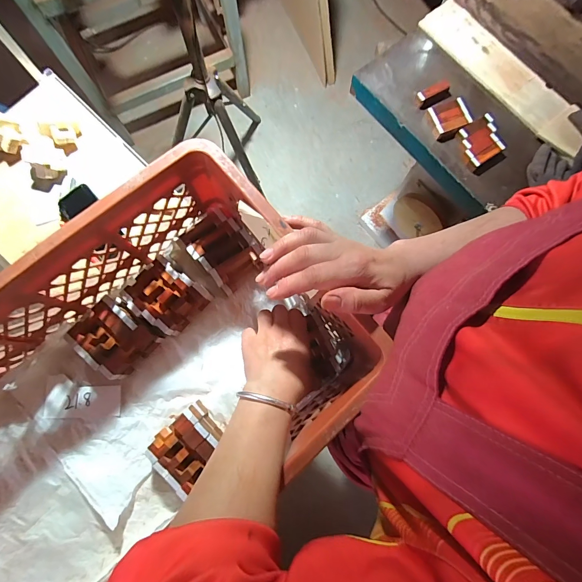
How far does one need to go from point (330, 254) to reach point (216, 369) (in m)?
0.25

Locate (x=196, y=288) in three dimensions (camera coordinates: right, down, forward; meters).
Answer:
(-0.130, -0.002, 0.452)

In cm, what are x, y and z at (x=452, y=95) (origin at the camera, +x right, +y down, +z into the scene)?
(36.8, -44.5, 78.8)

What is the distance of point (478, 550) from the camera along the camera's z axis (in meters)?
0.14

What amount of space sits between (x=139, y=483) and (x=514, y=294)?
490mm

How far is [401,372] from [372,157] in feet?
5.17

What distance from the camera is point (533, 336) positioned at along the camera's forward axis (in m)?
0.20

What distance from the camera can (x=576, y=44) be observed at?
773 mm

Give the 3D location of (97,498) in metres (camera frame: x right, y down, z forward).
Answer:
(-0.257, 0.276, 0.418)

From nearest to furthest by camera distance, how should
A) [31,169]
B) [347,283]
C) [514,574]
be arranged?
[514,574] < [347,283] < [31,169]

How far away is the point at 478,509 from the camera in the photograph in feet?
0.53

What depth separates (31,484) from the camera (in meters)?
0.42

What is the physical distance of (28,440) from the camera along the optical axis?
1.422ft

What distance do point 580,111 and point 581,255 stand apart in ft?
2.56

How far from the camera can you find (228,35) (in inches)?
55.10

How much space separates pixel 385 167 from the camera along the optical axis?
63.99 inches

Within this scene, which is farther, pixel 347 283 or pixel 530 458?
pixel 347 283

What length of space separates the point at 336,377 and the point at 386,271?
17.3cm

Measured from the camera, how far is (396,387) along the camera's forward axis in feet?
0.84

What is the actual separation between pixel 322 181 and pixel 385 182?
299 mm

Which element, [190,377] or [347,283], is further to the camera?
[190,377]

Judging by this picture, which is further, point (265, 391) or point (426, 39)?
point (426, 39)

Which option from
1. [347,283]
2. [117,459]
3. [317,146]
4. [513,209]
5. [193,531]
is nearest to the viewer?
[193,531]
